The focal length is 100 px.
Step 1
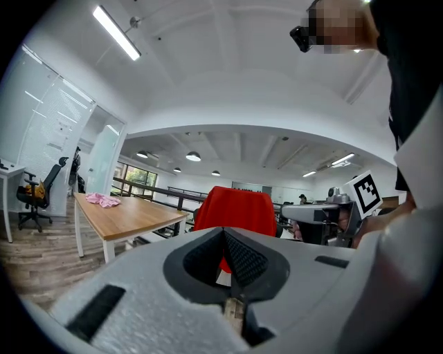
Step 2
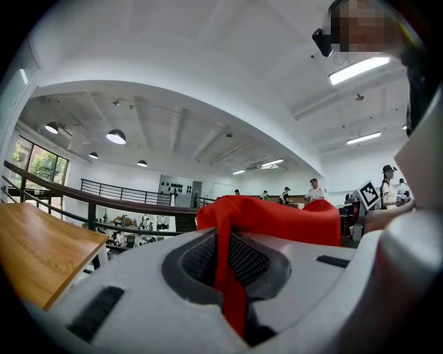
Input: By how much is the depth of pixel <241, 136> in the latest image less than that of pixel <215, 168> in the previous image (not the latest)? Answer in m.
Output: 3.17 meters
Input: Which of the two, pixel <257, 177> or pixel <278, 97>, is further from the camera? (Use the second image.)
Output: pixel <257, 177>
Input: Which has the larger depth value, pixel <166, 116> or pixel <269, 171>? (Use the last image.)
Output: pixel <269, 171>
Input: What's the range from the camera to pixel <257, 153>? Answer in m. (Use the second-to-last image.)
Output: 6.17 meters
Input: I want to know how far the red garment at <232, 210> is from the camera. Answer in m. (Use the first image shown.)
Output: 0.45 meters
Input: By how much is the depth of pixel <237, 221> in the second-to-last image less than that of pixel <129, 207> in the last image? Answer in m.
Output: 0.24 meters
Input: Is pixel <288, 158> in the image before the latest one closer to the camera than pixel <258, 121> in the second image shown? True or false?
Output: false
